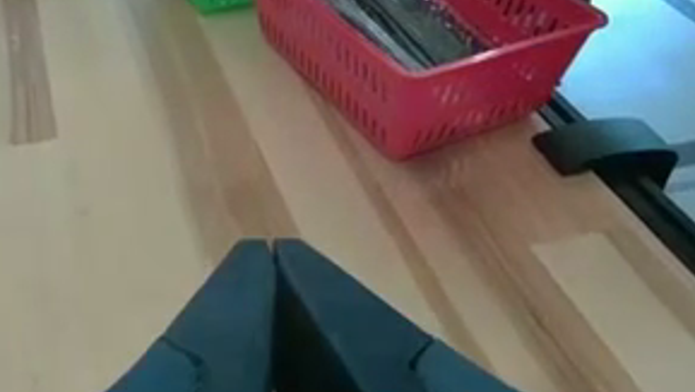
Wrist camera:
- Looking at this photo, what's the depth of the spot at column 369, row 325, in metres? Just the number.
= 0.079
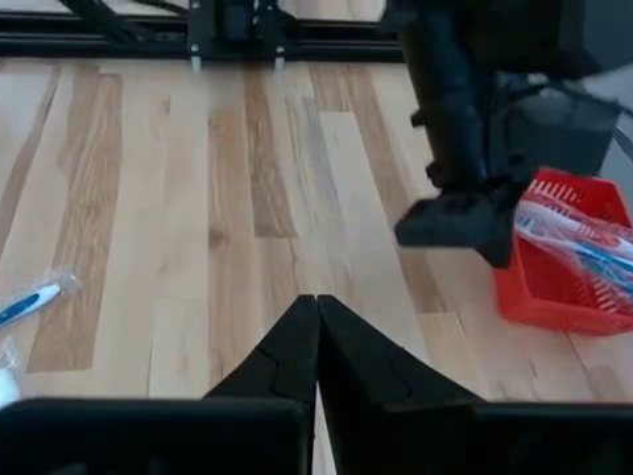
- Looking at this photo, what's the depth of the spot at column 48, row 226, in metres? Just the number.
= 0.368
